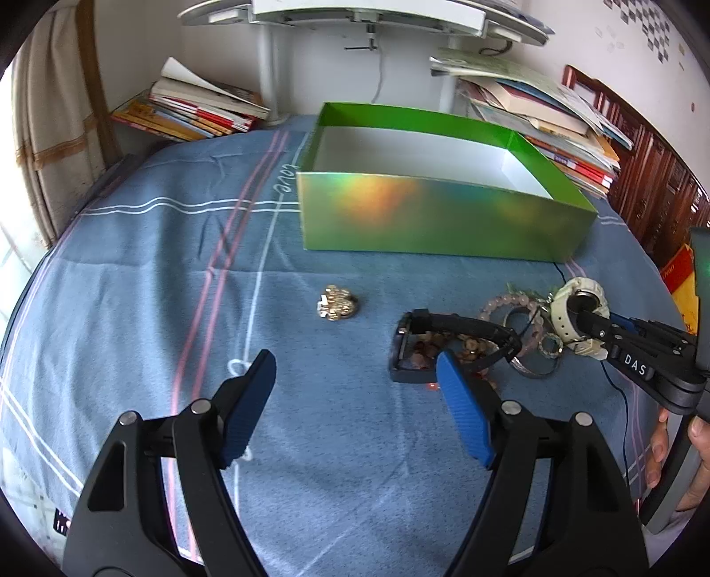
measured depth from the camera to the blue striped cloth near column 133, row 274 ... 0.197 m.
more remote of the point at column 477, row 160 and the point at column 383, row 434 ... The point at column 477, row 160.
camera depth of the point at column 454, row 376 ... 0.092 m.
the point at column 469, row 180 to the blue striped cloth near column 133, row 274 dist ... 0.395 m.
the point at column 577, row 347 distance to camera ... 0.162 m.
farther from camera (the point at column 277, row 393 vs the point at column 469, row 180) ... The point at column 469, row 180.
